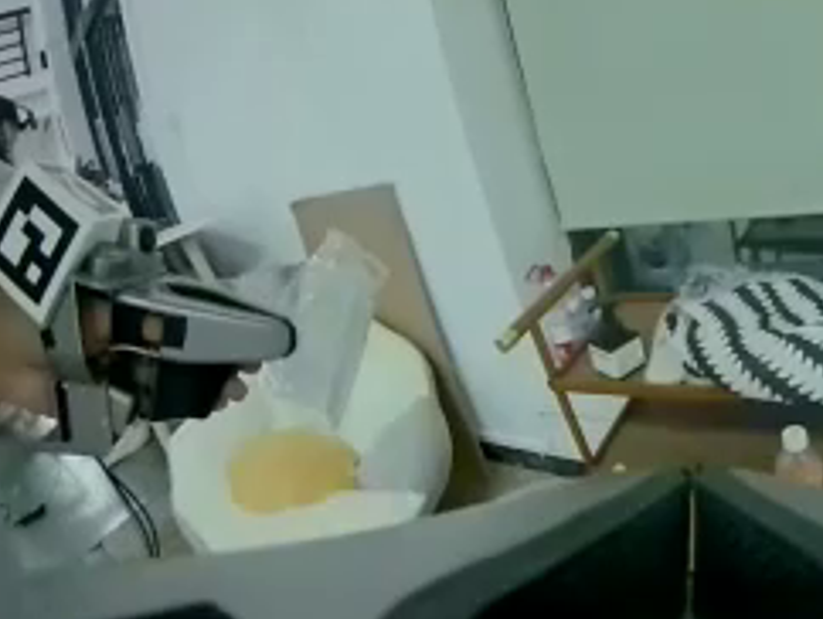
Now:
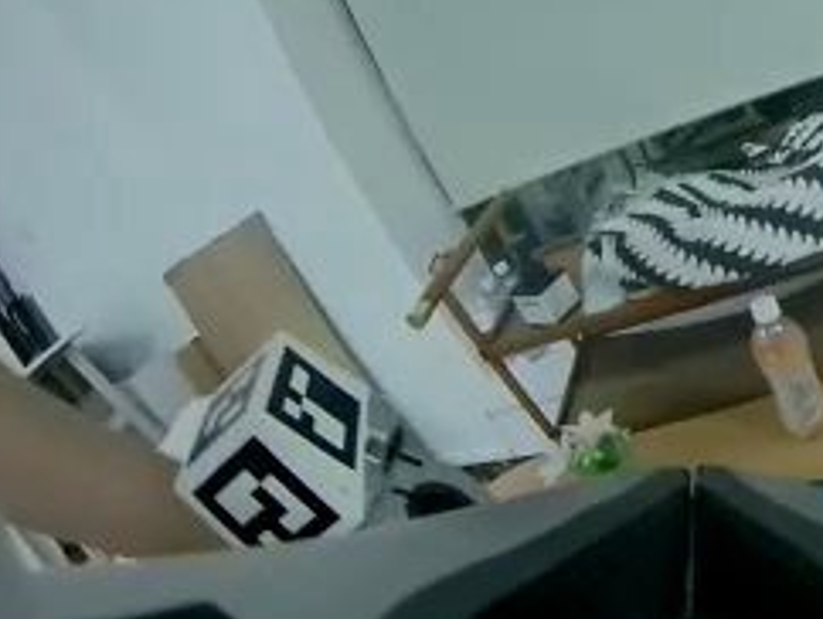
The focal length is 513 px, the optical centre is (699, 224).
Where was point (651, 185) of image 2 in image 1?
[737, 277]
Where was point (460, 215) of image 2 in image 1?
[566, 236]
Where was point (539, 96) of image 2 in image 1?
[661, 154]
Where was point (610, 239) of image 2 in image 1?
[685, 321]
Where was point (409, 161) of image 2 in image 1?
[533, 176]
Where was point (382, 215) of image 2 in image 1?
[497, 221]
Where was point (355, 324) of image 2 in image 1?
[447, 300]
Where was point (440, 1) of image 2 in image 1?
[594, 45]
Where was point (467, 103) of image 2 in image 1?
[597, 141]
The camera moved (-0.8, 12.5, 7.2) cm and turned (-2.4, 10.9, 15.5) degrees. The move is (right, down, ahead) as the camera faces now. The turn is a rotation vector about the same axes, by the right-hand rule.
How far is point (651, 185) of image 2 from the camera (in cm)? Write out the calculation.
In image 1: (737, 277)
Lens distortion: small
Without the rotation = (737, 277) rotated by (2.4, -10.9, -15.5) degrees = (650, 257)
Parallax in y = 257 - 185 = 72 px
Pixels from centre = 257 - 224 = 33 px
Depth = (focal length × move down - pixels from centre × move ahead) / parallax = (513 × 12.5 - 33 × 7.2) / 72 = (6412.5 - 237.6) / 72 = 6174.9 / 72 = 85.8 cm
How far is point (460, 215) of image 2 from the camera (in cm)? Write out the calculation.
In image 1: (566, 236)
Lens distortion: too large to triangulate
Depth ≈ 126.3 cm
